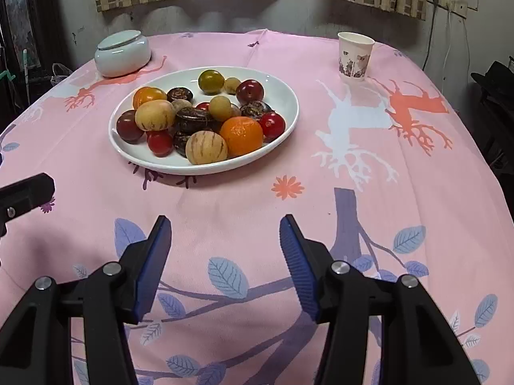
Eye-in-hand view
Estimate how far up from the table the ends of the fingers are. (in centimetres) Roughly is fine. 8 centimetres
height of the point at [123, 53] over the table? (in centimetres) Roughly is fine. 5 centimetres
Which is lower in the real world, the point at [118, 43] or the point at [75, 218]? the point at [75, 218]
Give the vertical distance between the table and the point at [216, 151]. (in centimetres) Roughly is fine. 4 centimetres
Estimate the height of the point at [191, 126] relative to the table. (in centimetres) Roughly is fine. 4 centimetres
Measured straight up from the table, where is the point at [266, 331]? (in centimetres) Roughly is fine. 0 centimetres
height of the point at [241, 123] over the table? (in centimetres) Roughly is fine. 4 centimetres
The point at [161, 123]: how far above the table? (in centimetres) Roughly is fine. 5 centimetres
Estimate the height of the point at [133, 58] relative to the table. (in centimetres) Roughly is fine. 3 centimetres
